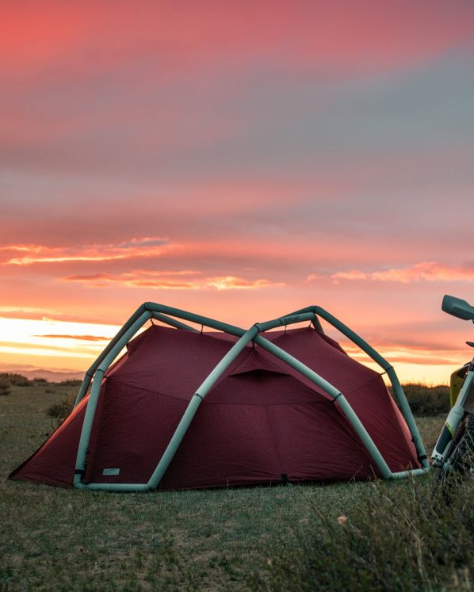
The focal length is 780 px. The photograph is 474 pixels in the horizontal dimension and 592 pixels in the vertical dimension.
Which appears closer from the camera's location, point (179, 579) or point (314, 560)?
point (314, 560)

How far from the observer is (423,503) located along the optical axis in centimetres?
537

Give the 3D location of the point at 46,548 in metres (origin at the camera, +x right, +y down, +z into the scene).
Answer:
(-1.88, 2.51, 7.81)

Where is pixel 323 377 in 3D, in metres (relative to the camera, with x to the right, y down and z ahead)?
(1.36, 1.29, 12.12)

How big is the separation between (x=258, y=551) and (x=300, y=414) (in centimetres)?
429

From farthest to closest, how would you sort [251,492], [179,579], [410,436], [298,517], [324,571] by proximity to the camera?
[410,436] > [251,492] > [298,517] > [179,579] > [324,571]

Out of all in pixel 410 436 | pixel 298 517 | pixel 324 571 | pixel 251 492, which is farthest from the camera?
pixel 410 436

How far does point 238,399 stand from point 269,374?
2.27 feet

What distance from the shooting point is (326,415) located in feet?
37.6

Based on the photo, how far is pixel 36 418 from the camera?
21224 millimetres

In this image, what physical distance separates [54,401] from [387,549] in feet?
80.0

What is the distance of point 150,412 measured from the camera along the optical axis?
11379 millimetres

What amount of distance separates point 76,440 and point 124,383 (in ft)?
3.50

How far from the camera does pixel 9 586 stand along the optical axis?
21.7 ft

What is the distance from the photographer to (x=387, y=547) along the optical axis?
165 inches

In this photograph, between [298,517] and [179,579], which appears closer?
[179,579]

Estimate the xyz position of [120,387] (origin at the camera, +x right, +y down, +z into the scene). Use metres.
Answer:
(-1.73, 1.37, 11.73)

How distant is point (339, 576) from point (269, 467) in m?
6.91

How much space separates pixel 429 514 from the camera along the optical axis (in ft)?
17.1

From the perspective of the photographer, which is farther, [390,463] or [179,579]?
[390,463]

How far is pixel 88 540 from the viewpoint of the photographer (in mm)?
8062

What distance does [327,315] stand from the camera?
42.6 ft

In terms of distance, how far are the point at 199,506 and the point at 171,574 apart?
2.90 m
